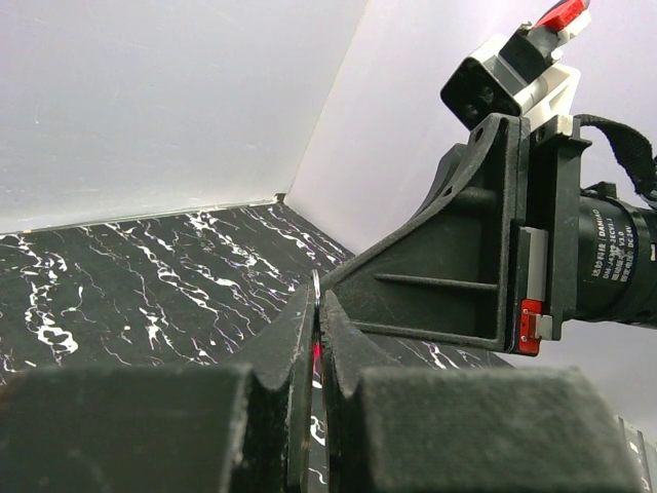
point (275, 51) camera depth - 683 mm
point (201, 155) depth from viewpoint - 685 mm
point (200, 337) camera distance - 451 mm
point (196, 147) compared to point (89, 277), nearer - point (89, 277)
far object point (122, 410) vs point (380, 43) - point (380, 43)
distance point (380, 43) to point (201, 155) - 400 mm
